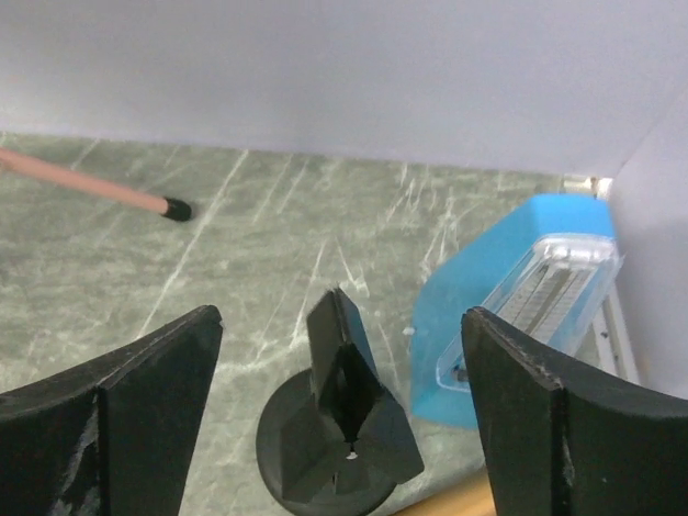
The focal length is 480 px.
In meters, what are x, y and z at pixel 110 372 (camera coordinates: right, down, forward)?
(-0.045, 0.022, 0.092)

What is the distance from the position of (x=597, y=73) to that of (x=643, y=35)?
41 mm

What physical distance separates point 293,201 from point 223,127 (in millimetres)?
103

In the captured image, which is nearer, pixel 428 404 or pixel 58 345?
pixel 428 404

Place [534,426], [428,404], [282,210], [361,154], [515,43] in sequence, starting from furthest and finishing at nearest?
[361,154]
[282,210]
[515,43]
[428,404]
[534,426]

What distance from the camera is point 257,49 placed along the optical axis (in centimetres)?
39.8

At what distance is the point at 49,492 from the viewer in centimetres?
7.0

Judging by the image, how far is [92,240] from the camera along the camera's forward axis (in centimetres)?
42.8

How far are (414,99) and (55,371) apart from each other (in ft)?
1.218

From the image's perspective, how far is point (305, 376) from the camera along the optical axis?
0.364m

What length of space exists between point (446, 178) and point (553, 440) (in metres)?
0.419

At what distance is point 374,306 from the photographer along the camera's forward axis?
40.6 cm

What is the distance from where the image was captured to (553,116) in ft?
1.416

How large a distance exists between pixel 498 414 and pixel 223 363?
0.985ft

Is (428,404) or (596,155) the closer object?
(428,404)

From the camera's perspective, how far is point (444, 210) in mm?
459

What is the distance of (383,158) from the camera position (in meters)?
0.486

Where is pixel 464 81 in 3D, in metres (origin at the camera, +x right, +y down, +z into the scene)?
(0.105, -0.153, 0.409)

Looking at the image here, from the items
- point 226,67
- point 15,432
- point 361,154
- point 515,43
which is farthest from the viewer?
point 361,154

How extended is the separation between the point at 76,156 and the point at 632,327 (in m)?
0.560

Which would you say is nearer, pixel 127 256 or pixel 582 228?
pixel 582 228

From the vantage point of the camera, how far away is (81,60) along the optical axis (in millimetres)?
419

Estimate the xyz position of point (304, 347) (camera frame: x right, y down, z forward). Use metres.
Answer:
(-0.032, 0.072, 0.386)
